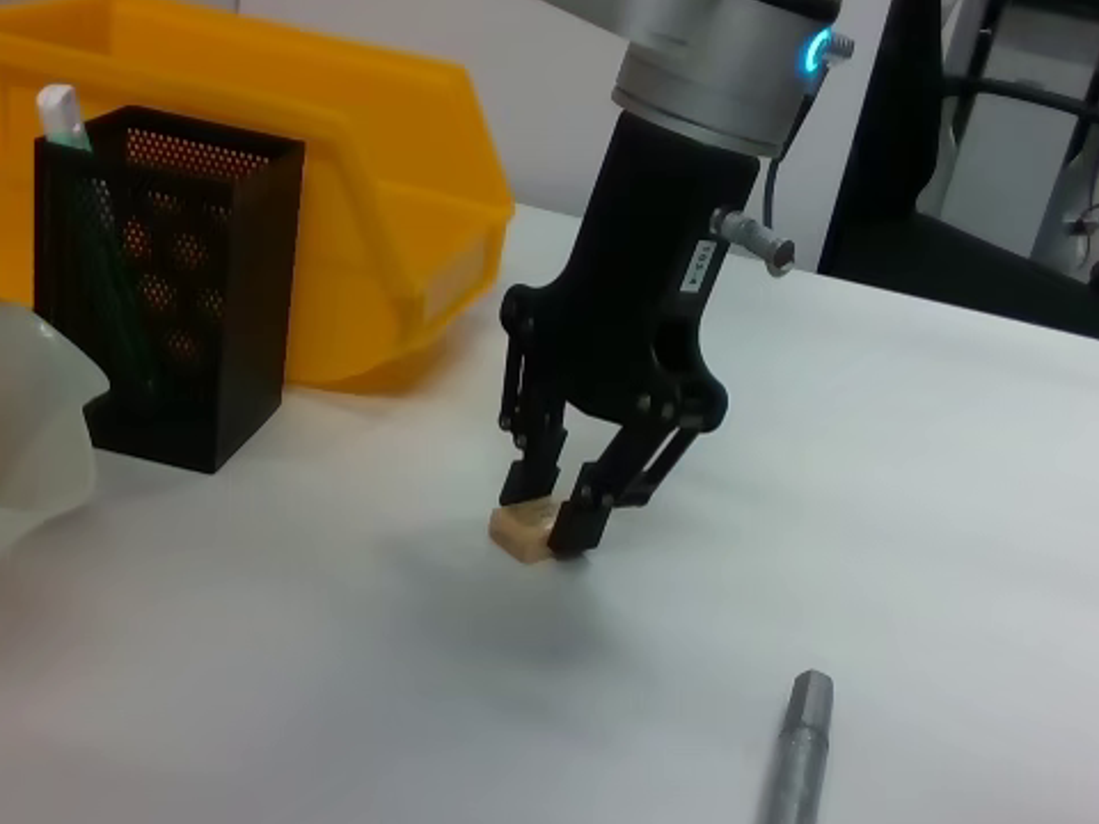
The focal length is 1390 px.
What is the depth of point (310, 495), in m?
0.502
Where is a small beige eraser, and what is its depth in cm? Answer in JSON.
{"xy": [523, 527], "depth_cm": 48.2}
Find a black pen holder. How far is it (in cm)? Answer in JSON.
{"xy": [165, 227], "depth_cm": 46.7}
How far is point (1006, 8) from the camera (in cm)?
234.3
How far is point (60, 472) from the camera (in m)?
0.392
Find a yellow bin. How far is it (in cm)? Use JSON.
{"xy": [374, 264], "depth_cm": 54.0}
